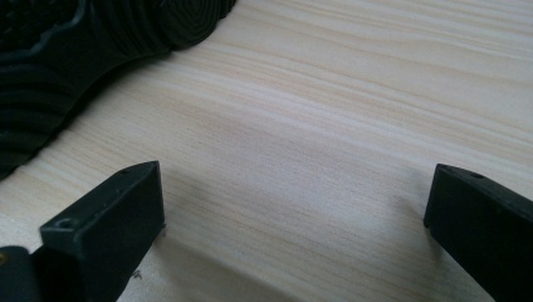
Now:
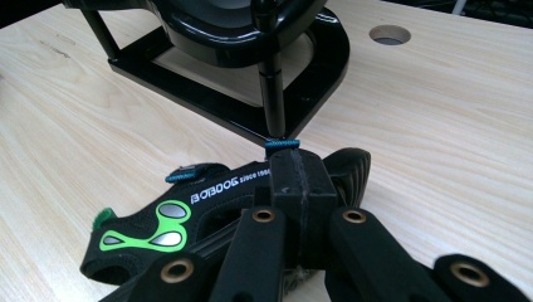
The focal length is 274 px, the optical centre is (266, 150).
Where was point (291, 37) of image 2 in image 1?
out of view
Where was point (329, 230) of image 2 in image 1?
on the gripper
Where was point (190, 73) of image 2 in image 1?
out of view
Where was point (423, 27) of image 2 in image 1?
out of view
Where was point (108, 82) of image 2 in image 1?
out of view
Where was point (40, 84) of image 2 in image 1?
out of view
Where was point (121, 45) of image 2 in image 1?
out of view
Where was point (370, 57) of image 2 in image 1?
out of view
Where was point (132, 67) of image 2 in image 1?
out of view
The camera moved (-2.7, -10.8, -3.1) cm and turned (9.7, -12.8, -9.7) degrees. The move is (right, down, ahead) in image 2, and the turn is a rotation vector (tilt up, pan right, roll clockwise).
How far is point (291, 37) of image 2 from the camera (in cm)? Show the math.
Match in image 1: out of view, so can't triangulate
Estimated depth ≈ 16.6 cm
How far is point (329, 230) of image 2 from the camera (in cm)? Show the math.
Match in image 1: it moves with the camera, so can't triangulate
Estimated depth ≈ 7.2 cm
